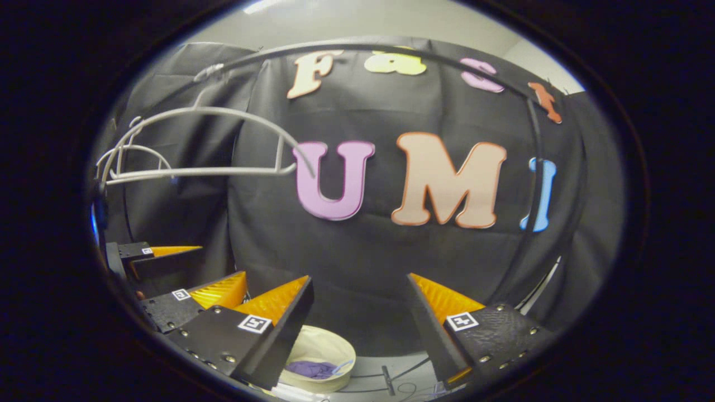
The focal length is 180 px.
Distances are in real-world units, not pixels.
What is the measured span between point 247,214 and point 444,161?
78.6 cm

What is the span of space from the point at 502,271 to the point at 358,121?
78.9cm

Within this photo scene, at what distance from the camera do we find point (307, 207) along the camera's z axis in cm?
60.4

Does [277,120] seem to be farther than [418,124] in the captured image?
Yes

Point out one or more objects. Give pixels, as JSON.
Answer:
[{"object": "purple clothes", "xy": [310, 368]}, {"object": "hamper", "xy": [329, 346]}]

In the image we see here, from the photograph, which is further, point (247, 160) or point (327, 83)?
point (247, 160)

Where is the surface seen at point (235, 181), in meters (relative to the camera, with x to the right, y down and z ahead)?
(-0.545, -0.119, 0.645)

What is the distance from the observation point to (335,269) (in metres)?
0.599

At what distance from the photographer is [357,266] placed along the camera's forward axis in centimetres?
58.0

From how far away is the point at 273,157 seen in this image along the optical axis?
0.622 meters

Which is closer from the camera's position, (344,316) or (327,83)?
(327,83)

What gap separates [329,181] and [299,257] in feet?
1.130

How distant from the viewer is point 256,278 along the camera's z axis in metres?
0.692

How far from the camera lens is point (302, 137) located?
22.89 inches

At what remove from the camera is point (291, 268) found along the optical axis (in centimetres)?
63.9

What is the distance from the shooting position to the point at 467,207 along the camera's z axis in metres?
0.462

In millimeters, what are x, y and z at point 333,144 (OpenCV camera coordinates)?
(-84, -228, 549)

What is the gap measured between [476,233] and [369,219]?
1.160 feet
